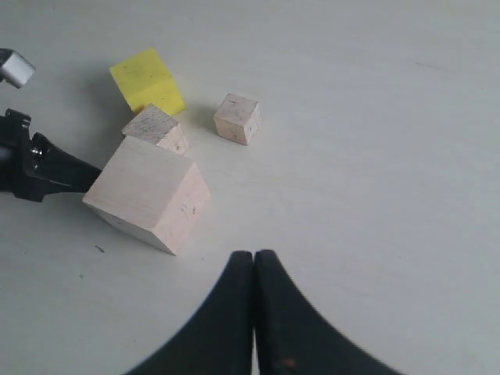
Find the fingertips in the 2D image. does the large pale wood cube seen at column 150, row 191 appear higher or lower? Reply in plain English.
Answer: The large pale wood cube seen at column 150, row 191 is higher in the 2D image.
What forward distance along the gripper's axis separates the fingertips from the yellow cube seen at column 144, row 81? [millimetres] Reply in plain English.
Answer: Along where the gripper points, the separation between its tips and the yellow cube seen at column 144, row 81 is 363 mm.
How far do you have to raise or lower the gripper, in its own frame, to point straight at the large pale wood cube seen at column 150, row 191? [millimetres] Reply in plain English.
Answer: The TCP, moving up or down in the tool frame to center on the large pale wood cube seen at column 150, row 191, needs to go 67 mm down.
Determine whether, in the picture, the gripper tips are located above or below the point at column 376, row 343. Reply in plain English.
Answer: In the picture, the gripper tips are above the point at column 376, row 343.
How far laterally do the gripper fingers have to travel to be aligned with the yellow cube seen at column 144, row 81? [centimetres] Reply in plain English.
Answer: Compared with the fingertips, the yellow cube seen at column 144, row 81 sits off to the side by 11.9 cm to the left.
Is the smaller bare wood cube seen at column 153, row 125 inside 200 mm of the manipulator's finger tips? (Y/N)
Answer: N
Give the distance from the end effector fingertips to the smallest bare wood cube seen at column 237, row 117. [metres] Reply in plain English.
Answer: The distance separating the smallest bare wood cube seen at column 237, row 117 from the fingertips is 0.333 m.
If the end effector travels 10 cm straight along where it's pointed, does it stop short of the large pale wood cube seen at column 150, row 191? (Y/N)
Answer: Y
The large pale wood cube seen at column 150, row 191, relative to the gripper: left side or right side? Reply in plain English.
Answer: To center on the large pale wood cube seen at column 150, row 191, the arm must translate left.
